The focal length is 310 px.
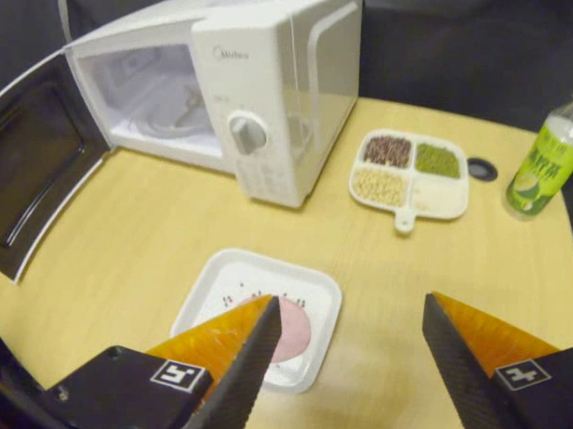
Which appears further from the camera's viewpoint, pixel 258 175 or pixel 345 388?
pixel 258 175

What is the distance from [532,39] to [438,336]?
0.589 m

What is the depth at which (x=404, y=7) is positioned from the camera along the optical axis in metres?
0.378

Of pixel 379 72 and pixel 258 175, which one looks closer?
pixel 258 175

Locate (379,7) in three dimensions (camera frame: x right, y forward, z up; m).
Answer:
(0.150, 0.398, 0.426)

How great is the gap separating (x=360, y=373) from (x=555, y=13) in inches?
27.07

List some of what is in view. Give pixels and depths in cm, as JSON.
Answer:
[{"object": "white microwave", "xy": [265, 85], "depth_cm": 21.4}, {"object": "small dark cap", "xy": [482, 169], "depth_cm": 36.7}, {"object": "green bottle", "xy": [549, 155], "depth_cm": 21.5}, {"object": "white square plate", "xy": [242, 290], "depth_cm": 30.0}]

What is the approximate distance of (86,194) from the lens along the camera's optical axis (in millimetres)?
439

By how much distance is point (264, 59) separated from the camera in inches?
7.51

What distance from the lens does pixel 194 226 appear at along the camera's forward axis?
0.370 metres

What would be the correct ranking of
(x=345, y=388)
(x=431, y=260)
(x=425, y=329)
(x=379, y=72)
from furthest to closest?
(x=379, y=72) → (x=431, y=260) → (x=345, y=388) → (x=425, y=329)

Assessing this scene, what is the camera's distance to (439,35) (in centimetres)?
39.5

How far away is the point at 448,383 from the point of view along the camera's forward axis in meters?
0.089

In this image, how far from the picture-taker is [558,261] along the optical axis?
251mm

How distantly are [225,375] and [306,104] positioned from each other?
0.840 ft

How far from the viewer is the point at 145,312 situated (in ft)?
0.971

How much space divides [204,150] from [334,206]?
0.662 feet

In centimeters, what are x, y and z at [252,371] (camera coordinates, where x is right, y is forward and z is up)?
(-1.6, 10.1, -7.0)
